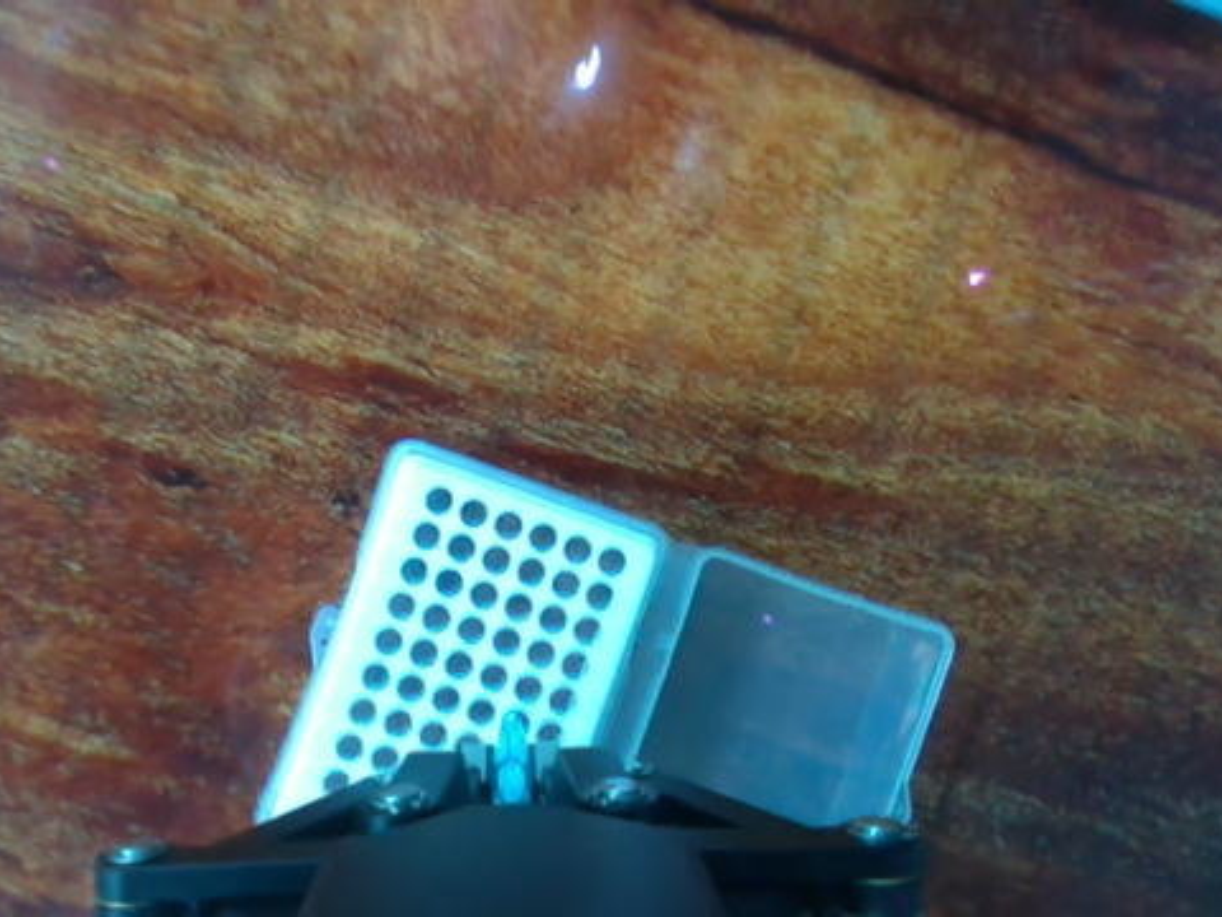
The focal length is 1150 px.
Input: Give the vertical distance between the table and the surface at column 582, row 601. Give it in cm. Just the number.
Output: 5.8
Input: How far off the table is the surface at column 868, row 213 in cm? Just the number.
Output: 0.0
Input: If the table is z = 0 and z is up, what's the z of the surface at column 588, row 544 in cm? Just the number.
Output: 5.8
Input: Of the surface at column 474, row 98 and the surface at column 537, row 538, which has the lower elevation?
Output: surface at column 474, row 98
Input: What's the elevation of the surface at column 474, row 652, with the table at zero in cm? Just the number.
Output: 5.7
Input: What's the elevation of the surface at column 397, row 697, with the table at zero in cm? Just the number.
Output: 5.7
